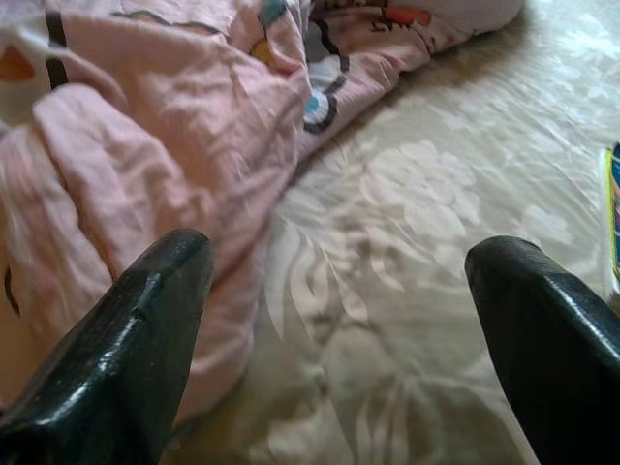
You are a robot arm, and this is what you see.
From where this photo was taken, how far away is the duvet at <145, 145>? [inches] Approximately 7.7 in.
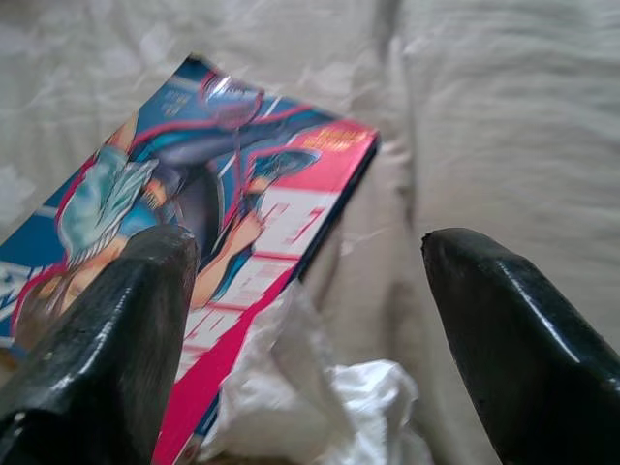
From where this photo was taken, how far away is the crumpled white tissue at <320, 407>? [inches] Approximately 4.7 in.
